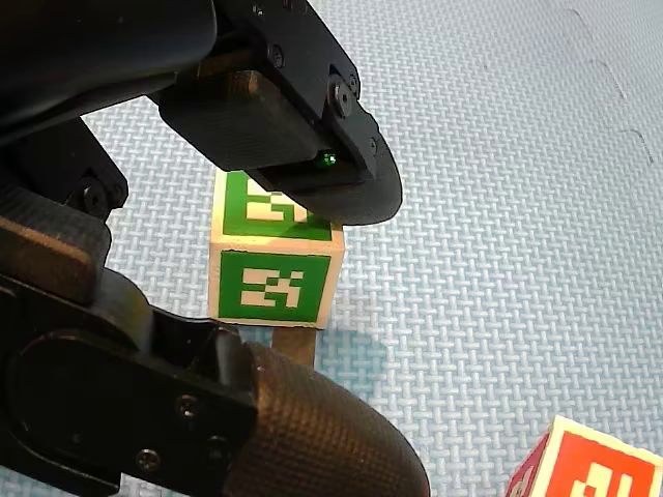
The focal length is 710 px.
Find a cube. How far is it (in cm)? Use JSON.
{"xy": [275, 254], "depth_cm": 16.5}
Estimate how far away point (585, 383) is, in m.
0.187
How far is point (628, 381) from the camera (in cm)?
18.8
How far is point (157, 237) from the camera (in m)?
0.215
